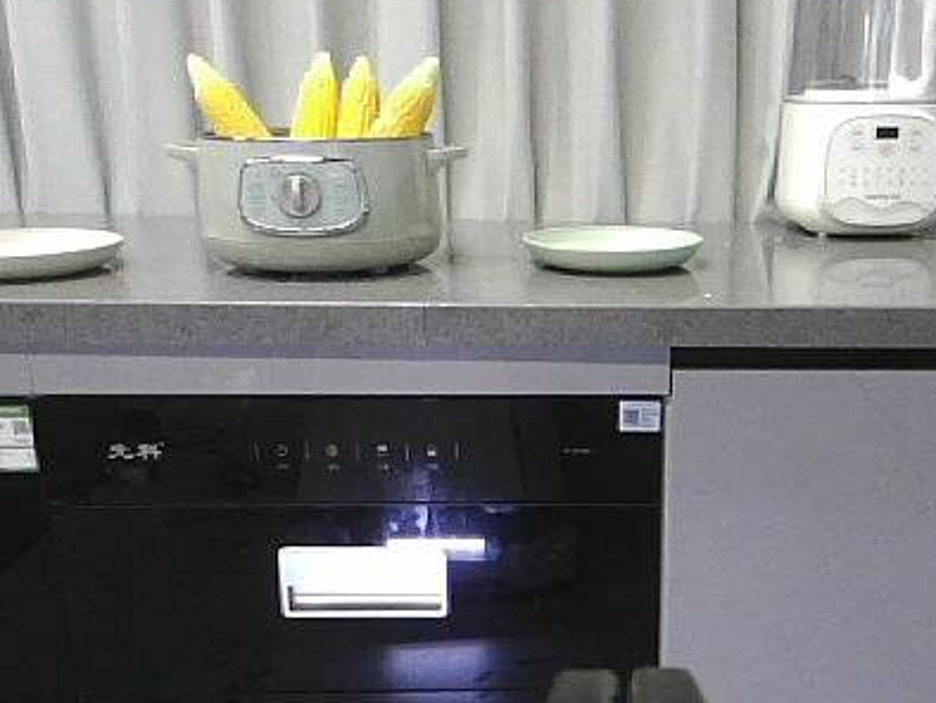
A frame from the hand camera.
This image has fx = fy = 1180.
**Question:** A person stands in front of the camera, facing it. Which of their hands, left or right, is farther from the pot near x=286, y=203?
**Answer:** Left.

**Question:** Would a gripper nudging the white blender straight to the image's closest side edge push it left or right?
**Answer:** Right.

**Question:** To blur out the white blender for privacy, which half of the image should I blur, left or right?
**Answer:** Right.

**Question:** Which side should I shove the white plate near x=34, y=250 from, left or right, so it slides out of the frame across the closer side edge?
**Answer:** Right.

